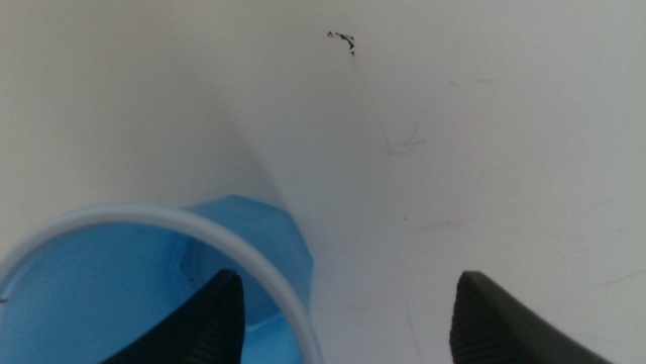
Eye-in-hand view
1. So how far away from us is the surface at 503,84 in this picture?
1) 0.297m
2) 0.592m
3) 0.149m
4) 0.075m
3
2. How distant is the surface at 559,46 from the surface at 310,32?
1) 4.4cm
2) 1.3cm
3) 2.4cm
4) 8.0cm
4
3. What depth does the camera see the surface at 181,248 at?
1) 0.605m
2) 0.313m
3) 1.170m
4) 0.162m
4
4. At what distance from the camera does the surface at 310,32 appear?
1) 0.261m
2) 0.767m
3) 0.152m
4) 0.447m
3
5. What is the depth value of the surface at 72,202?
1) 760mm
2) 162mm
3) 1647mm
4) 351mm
2
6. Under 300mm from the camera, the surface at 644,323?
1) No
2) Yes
2
